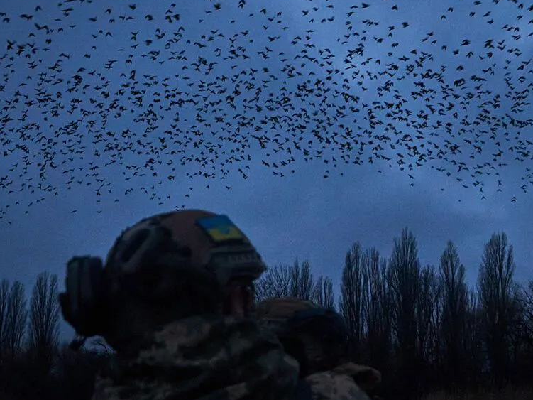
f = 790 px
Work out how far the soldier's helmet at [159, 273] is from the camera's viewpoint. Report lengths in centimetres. Approx. 118.5 cm
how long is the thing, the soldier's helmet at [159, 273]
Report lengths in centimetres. Approx. 30.0 cm
